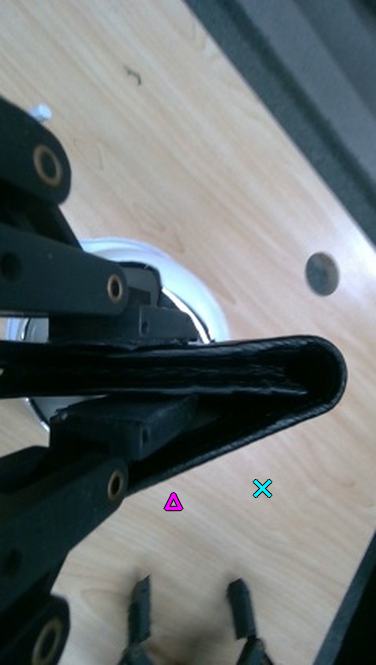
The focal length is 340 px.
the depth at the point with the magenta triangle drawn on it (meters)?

Somewhere near 0.304 m.

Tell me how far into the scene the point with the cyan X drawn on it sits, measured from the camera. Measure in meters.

The depth is 0.339 m.

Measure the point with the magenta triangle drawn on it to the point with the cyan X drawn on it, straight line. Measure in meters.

It's about 0.095 m.

